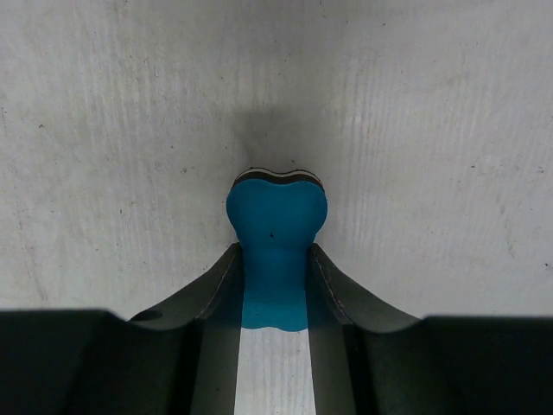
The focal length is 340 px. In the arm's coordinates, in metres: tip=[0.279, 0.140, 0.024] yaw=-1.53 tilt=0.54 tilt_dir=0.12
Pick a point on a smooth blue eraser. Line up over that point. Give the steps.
Smooth blue eraser: pixel (275, 212)
Where the gripper would land: (274, 251)
Error right in the picture ≈ 0.002 m
Error up in the picture ≈ 0.023 m
Picture right, in the arm's axes = (cos(yaw), sin(yaw)) = (cos(-1.53), sin(-1.53)) = (0.041, -0.999)
Picture up, in the arm's axes = (-sin(yaw), cos(yaw)) = (0.999, 0.041)
Move = error right * picture right + error up * picture up = 0.002 * (0.041, -0.999) + 0.023 * (0.999, 0.041) = (0.023, -0.001) m
Target = tip + move = (0.279, 0.140) + (0.023, -0.001) = (0.302, 0.139) m
Distance to move = sqrt(0.023^2 + (-0.001)^2) = 0.023 m
Lined up before the move (within 0.02 m)? 0.023 >= 0.02, so no
